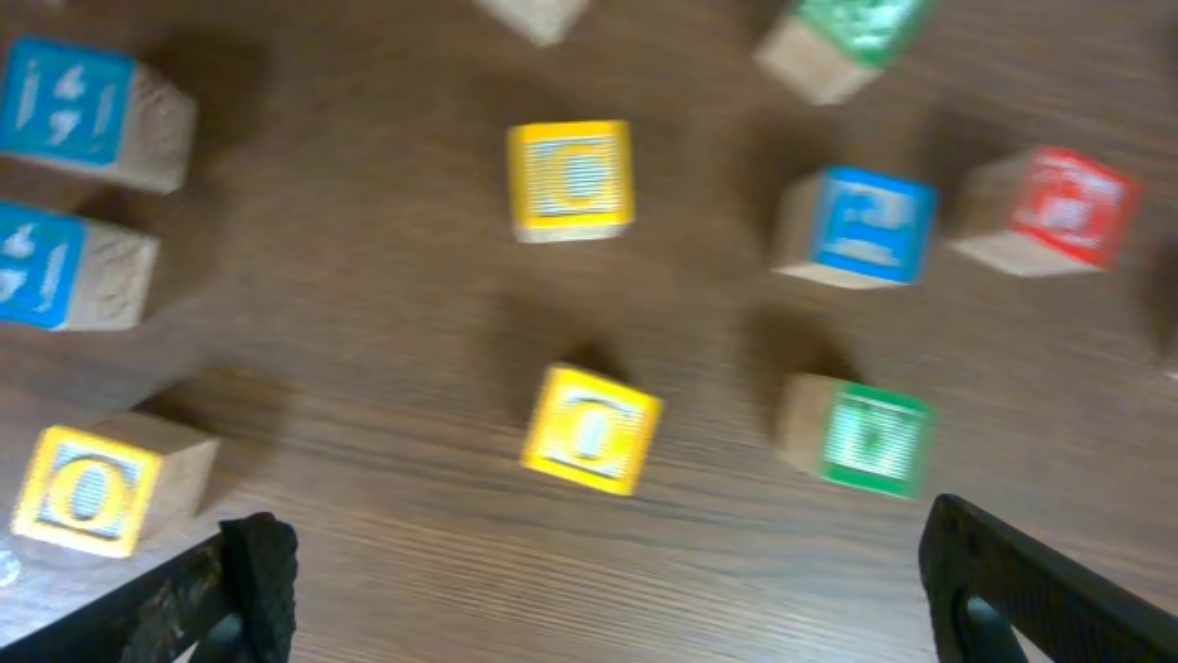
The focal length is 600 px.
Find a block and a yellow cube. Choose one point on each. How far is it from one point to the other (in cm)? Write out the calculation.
Block: at (96, 118), depth: about 16.2 cm
Yellow cube: at (571, 155), depth: about 17.2 cm
Gap in the image plane: about 13.0 cm
Depth gap = 17.2 - 16.2 = 1.0 cm
Distance = sqrt(gap in the image plane^2 + depth gap^2) = sqrt(13.0^2 + 1.0^2) = 13.0 cm
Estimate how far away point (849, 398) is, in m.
0.179
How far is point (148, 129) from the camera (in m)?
0.173
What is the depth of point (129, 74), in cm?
16.4
